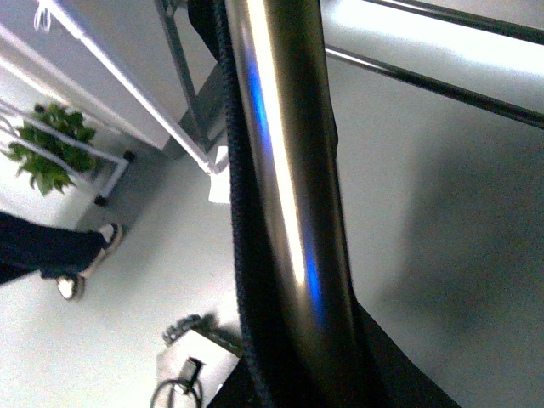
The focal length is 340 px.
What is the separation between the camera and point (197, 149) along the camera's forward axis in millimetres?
1224

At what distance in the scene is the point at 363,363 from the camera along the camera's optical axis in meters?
0.07

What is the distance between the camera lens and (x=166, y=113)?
104.8cm

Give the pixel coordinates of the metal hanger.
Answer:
(286,171)

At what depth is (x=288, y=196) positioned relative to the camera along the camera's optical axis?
0.235 ft

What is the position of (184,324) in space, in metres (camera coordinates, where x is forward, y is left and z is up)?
(1.172, 0.307, -0.403)

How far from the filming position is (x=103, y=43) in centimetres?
80.5

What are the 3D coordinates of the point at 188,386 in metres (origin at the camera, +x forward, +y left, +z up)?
(1.024, 0.256, -0.543)

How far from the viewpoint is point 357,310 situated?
77 mm

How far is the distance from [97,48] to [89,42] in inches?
0.84

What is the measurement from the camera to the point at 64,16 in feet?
2.37

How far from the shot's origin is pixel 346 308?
0.07 m
